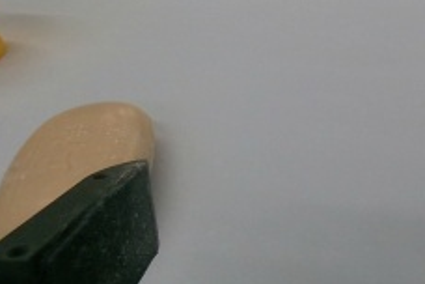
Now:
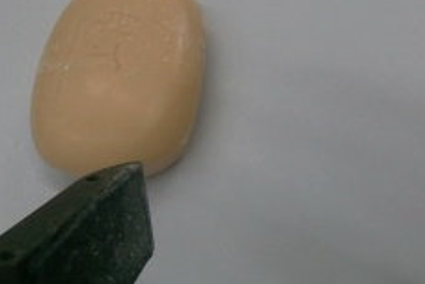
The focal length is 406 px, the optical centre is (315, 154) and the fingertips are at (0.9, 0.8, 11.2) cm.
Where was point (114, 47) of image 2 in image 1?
[67, 154]
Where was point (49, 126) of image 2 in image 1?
[0, 226]
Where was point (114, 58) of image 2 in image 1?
[66, 162]
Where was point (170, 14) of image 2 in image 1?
[121, 123]
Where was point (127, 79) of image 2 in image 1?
[75, 176]
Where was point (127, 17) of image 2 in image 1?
[82, 130]
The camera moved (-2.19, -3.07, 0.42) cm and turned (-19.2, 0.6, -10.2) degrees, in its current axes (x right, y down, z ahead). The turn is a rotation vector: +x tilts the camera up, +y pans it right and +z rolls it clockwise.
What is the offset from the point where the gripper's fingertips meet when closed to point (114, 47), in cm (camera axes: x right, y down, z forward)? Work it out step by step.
Match in image 1: (67, 154)
Lens distortion: small
With the camera's turn undone = (67, 154) rotated by (19.2, -0.6, 10.2) degrees = (58, -37)
Shift in y = -37 - 47 = -84 px
Pixels from centre = -37 - 154 = -191 px
Depth = (focal length * move down - pixels from centre * move ahead) / shift = (406 * (-3.07) - (-191) * 0.42) / (-84) = (-1246.42 - (-80.22)) / (-84) = -1166.2 / (-84) = 13.9 cm
Right of the camera = (x - centre x) * depth / focal length = (114 - 315) * 13.9 / 406 = -6.9 cm
Down from the camera = (y - centre y) * depth / focal length = (47 - 154) * 13.9 / 406 = -3.7 cm
From the fingertips = (right, down, depth) - fingertips = (-6.9, -3.7, 13.9) - (0.9, 0.8, 11.2) = (-7.8, -4.5, 2.7) cm
Between the fingers? no
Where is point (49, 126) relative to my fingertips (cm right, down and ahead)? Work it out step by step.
Match in image 1: (0, 226)
Lens distortion: small
With the camera's turn undone = (0, 226) rotated by (19.2, -0.6, 10.2) degrees = (-9, 30)
Shift in y = 30 - 126 = -96 px
Pixels from centre = 30 - 154 = -124 px
Depth = (focal length * move down - pixels from centre * move ahead) / shift = (406 * (-3.07) - (-124) * 0.42) / (-96) = (-1246.42 - (-52.08)) / (-96) = -1194.34 / (-96) = 12.4 cm
Right of the camera = (x - centre x) * depth / focal length = (49 - 315) * 12.4 / 406 = -8.1 cm
Down from the camera = (y - centre y) * depth / focal length = (126 - 154) * 12.4 / 406 = -0.9 cm
From the fingertips = (right, down, depth) - fingertips = (-8.1, -0.9, 12.4) - (0.9, 0.8, 11.2) = (-9.0, -1.7, 1.2) cm
Between the fingers? no
